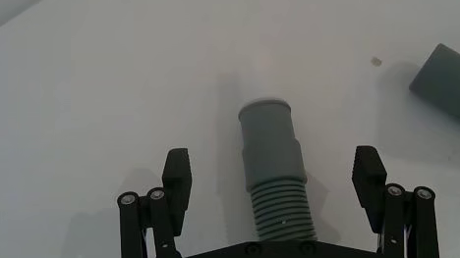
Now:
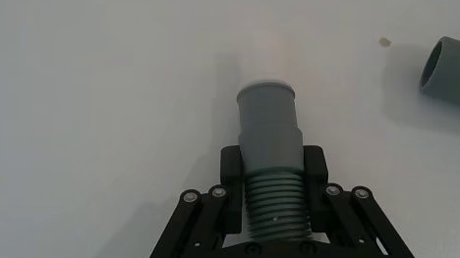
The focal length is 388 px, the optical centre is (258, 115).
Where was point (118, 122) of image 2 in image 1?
[129, 140]
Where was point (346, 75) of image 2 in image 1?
[340, 91]
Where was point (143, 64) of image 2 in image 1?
[152, 86]
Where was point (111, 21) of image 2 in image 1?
[121, 47]
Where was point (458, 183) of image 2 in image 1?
[448, 191]
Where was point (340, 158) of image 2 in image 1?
[335, 169]
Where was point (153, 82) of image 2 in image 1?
[161, 103]
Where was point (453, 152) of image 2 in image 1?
[443, 162]
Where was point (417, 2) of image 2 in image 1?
[406, 21]
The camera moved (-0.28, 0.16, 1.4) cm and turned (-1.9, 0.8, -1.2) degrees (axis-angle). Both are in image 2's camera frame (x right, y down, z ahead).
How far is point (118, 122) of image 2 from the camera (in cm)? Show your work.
Match in image 1: (129, 140)
Lens distortion: small
With the camera's turn undone = (129, 140) rotated by (1.9, -0.8, 1.2) degrees = (123, 124)
Disparity in x = 123 - 118 = 5 px, too small to triangulate
Estimated depth: about 16.3 cm
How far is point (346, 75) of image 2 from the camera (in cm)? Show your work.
Match in image 1: (340, 91)
Lens distortion: small
With the camera's turn undone = (340, 91) rotated by (1.9, -0.8, 1.2) degrees = (335, 80)
Disparity in x = 335 - 346 = -11 px
Pixels from centre = 335 - 258 = 77 px
Depth = (focal length * move right - pixels from centre * move ahead) / disparity = (388 * (-0.28) - 77 * 1.4) / (-11) = (-108.64 - 107.8) / (-11) = -216.44 / (-11) = 19.7 cm
